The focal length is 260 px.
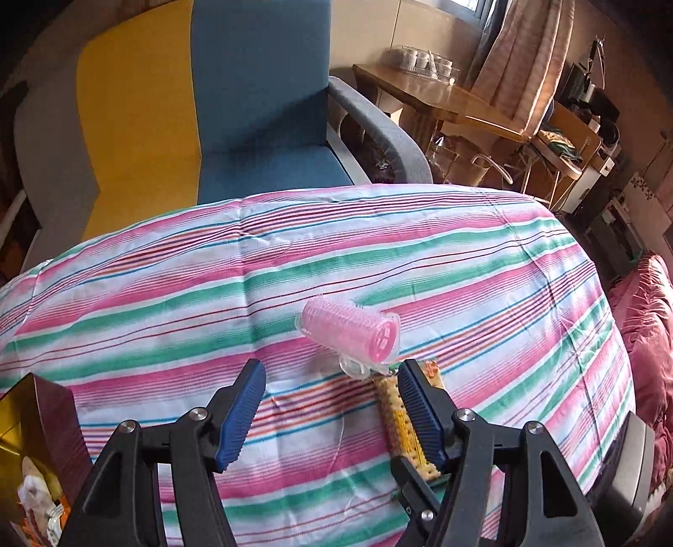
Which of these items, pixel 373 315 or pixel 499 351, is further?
pixel 499 351

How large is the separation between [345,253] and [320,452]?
16.9cm

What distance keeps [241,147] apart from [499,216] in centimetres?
66.2

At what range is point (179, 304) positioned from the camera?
0.19 m

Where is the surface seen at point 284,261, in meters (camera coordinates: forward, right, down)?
(0.226, -0.041, -0.028)

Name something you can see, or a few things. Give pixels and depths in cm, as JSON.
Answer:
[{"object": "pink hair roller", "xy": [350, 330], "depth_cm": 14.5}]

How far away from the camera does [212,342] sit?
18.4 centimetres

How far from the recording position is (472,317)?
0.22 meters

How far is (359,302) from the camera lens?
0.703ft

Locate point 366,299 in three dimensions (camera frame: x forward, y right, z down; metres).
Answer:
(0.217, 0.030, 0.004)

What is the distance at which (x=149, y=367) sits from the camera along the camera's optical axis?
0.540 feet

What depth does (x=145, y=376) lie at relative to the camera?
16.0cm

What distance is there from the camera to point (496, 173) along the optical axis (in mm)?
783

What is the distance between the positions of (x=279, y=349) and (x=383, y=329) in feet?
0.28

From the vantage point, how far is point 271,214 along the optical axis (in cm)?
25.0

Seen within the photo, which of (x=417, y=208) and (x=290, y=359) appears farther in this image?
(x=417, y=208)

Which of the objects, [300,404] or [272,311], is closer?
[300,404]

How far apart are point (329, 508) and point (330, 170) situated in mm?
669
